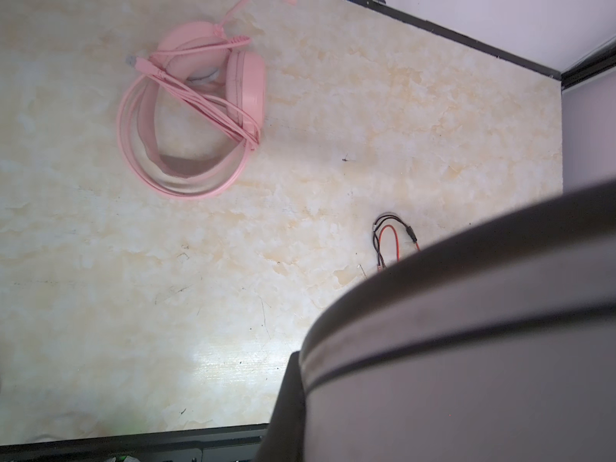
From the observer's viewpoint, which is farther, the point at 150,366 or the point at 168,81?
the point at 150,366

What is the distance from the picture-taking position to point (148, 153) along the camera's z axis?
1.109 ft

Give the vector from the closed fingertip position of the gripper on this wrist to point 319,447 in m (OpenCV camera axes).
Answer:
(0.002, -0.002, -0.037)

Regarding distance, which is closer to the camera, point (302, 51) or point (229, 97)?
point (229, 97)

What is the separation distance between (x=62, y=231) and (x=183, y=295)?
0.566ft

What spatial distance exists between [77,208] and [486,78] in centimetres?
79.7

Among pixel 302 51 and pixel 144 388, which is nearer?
pixel 144 388

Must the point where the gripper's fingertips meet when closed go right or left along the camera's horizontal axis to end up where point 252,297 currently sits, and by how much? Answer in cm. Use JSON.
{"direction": "left", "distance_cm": 8.7}

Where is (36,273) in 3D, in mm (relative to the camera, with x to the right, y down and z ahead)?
(-351, 51, 341)

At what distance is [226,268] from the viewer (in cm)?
40.3

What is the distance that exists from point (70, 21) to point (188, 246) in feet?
1.11

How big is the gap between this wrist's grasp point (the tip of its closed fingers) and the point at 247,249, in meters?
0.33

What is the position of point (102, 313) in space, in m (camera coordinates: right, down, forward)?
(-0.279, 0.104, 0.359)

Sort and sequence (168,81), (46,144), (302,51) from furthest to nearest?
(302,51) > (46,144) > (168,81)

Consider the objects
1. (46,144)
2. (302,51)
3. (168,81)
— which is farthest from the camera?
(302,51)

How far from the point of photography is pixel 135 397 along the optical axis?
367 mm

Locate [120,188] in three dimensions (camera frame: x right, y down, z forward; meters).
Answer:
(-0.266, -0.057, 0.368)

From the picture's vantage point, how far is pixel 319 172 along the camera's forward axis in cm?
44.9

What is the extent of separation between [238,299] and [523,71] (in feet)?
2.60

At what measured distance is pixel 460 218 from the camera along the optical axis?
1.724ft

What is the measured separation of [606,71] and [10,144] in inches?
45.74

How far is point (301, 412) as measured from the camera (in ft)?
0.22

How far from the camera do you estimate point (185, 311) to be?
38.6 centimetres

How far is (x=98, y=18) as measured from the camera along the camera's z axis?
36.6cm

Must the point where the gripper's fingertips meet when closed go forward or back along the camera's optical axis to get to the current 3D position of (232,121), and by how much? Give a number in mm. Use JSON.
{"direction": "forward", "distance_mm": 235}

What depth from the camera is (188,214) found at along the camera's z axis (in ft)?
1.28

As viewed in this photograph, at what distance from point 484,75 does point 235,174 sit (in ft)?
1.92
